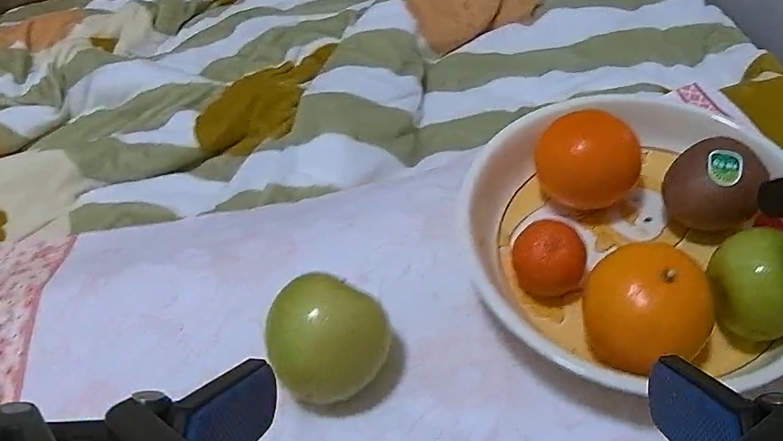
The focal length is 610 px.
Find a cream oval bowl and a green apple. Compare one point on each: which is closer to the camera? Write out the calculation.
Cream oval bowl: pixel (663, 122), depth ~ 35.7 cm
Green apple: pixel (326, 333), depth ~ 24.2 cm
Comparison: 24.2 < 35.7
Answer: green apple
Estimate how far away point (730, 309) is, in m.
0.253
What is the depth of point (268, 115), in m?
0.686
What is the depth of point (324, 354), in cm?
24.1
